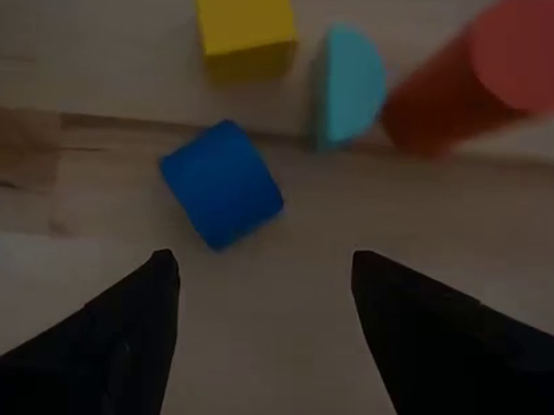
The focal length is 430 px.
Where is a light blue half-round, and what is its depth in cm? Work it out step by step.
Position in the image: (349, 82)
Endpoints: (342, 145), (353, 27)
Apparent size = √((353 - 342)² + (145 - 27)²) = 119 px
Physical size ≈ 3.7 cm
Depth = focal length · physical size / apparent size = 430 · 3.7 / 119 = 13.4 cm
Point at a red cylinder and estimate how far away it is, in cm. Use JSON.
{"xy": [489, 70], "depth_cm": 9.8}
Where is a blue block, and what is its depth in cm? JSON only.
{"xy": [222, 184], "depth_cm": 13.3}
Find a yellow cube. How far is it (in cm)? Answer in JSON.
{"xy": [242, 3], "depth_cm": 13.1}
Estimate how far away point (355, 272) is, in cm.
10.3
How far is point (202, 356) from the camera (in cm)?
15.7
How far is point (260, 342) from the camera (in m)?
0.157
